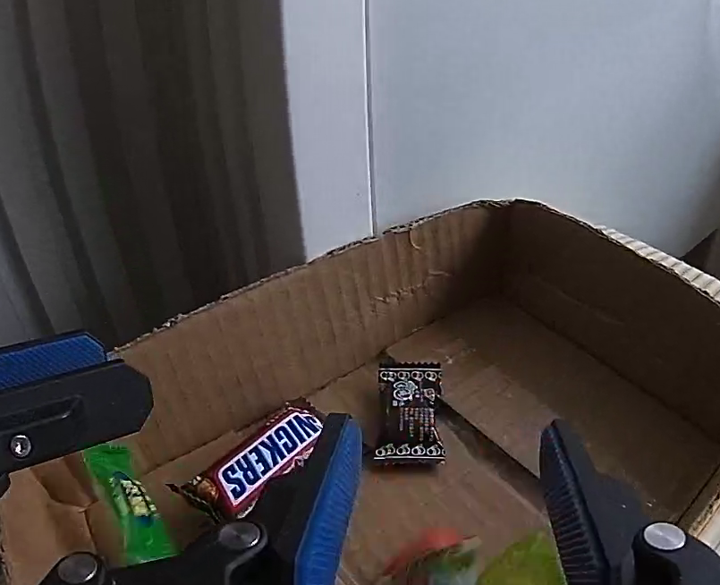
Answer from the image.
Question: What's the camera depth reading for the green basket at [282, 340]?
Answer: not in frame

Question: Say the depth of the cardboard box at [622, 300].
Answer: roughly 23.0 cm

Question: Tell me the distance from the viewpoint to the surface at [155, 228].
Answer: roughly 32.5 cm

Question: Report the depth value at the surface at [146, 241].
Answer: roughly 32.5 cm

